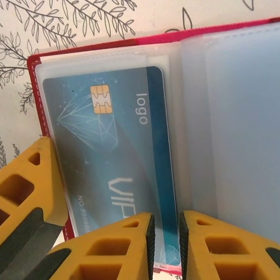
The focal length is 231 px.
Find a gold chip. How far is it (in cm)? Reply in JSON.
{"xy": [101, 99], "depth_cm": 8.9}
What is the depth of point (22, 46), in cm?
10.7
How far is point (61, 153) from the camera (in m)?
0.105
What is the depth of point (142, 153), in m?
0.091
